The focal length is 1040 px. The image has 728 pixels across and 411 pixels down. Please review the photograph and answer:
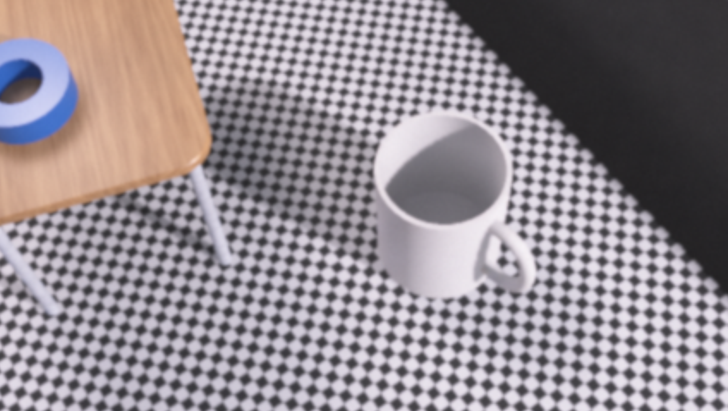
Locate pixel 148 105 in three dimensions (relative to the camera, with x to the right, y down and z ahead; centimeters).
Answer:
(-12.5, -5.8, 60.1)

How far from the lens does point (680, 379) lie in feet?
2.241

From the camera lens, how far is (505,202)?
0.645 meters

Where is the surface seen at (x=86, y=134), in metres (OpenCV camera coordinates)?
(-0.159, -0.040, 0.593)

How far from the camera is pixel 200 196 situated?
647mm

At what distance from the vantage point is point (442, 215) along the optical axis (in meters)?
0.742

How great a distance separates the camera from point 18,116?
578mm

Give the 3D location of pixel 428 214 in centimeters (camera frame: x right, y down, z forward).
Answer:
(4.6, 0.6, 74.3)

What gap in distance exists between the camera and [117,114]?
59.9 cm

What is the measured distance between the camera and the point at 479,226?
63.4 cm

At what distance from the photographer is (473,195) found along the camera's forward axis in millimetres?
738

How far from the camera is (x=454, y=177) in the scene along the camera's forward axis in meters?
0.732
